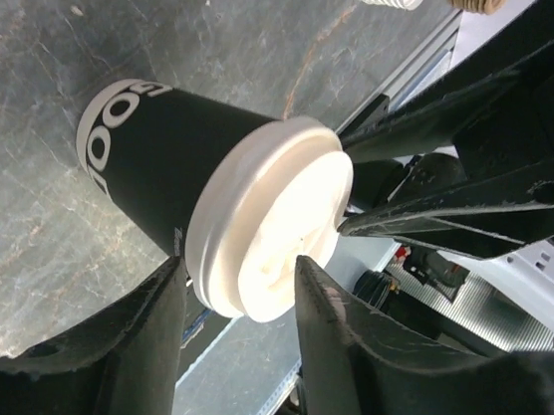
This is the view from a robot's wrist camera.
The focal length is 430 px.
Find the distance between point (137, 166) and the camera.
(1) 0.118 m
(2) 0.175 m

2

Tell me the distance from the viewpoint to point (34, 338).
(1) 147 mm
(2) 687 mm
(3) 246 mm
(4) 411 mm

3

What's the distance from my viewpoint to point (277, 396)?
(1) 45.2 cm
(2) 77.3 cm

2

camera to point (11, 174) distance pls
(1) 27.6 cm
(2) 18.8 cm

2

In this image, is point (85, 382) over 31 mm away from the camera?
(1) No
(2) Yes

2

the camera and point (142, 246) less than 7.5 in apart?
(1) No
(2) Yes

1

